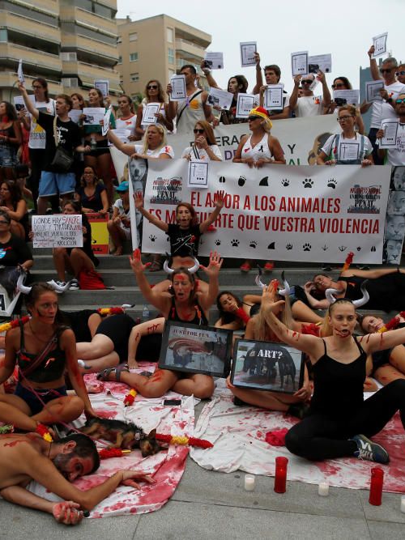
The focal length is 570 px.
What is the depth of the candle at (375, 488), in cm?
336.9
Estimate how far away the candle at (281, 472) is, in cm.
352.1
